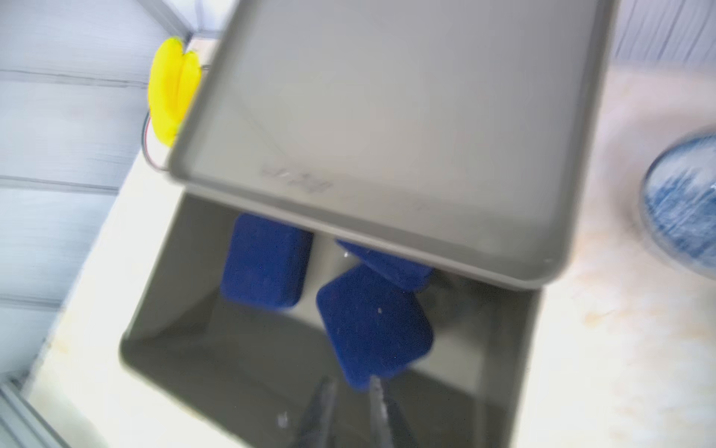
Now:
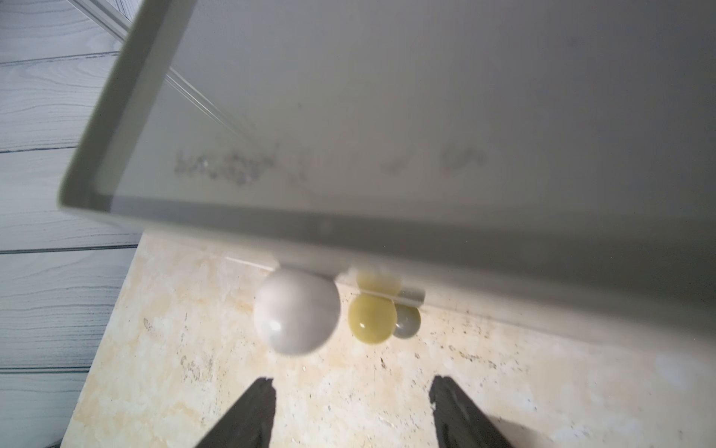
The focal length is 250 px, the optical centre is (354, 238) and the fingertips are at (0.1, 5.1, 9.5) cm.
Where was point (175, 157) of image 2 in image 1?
[259, 161]
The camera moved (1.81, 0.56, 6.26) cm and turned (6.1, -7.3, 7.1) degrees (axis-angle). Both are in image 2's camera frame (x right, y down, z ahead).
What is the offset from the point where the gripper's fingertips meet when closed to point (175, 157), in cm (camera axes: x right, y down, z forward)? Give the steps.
Match in image 1: (259, 161)
Lens distortion: small
Corrected for the turn = (259, 161) rotated by (-6.1, 7.3, -7.1) degrees = (289, 201)
Shift in x = 289 - 175 = 114 px
Pixels from centre = 289 - 354 = -65 px
Depth = (focal length × move right - pixels from centre × move ahead) / shift = (250 × 1.81 - (-65) × 6.26) / 114 = (452.5 - (-406.9)) / 114 = 859.4 / 114 = 7.5 cm
Right of the camera = (x - centre x) × depth / focal length = (175 - 354) × 7.5 / 250 = -5.4 cm
Down from the camera = (y - centre y) × depth / focal length = (157 - 238) × 7.5 / 250 = -2.4 cm
From the fingertips = (right, down, depth) - fingertips = (-5.4, -2.4, 7.5) - (0.1, 5.1, 9.5) = (-5.5, -7.5, -2.0) cm
Would closing now pinch that exact spot? no
